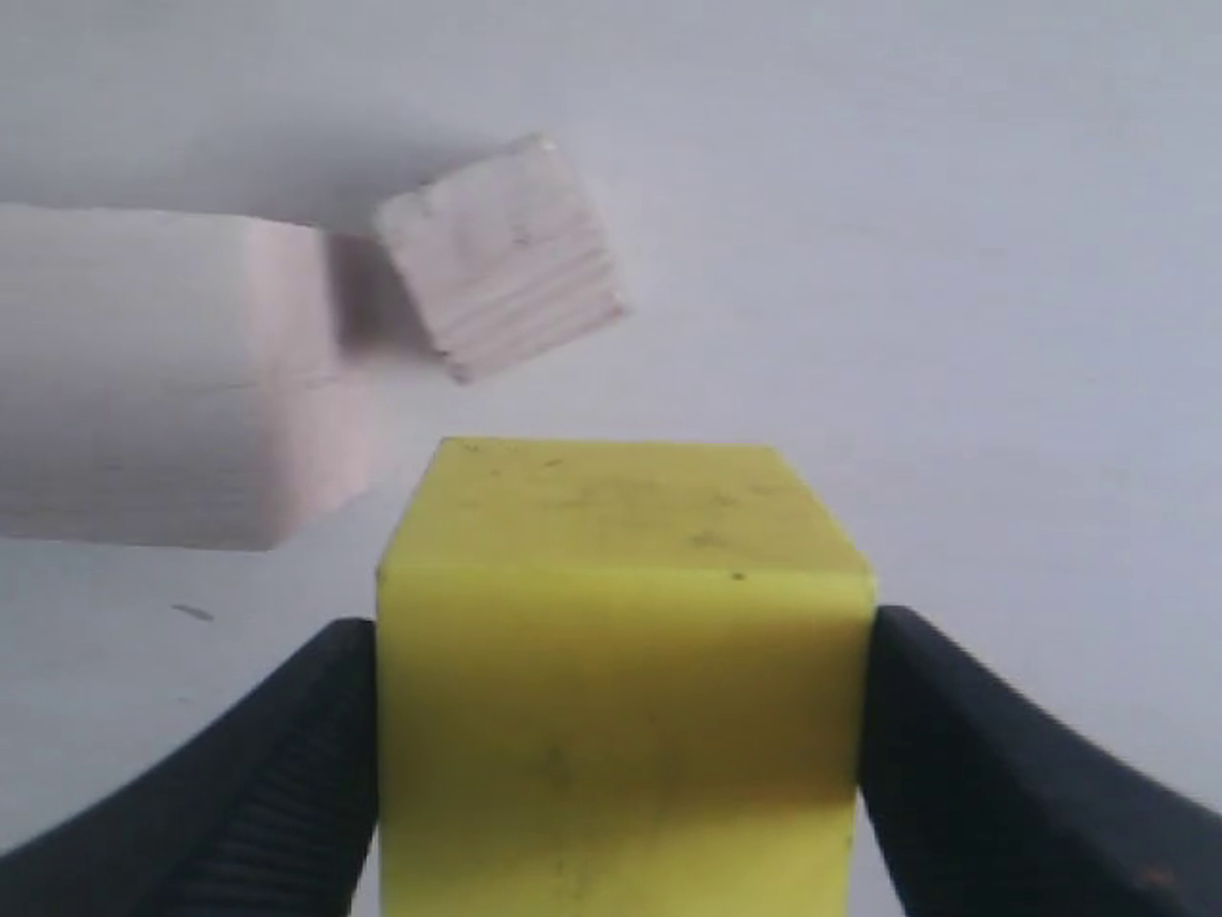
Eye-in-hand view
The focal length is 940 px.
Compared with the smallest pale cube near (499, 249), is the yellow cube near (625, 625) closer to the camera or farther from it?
closer
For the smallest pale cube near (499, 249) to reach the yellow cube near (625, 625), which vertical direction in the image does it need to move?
down
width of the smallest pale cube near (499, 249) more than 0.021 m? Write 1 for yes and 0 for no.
1
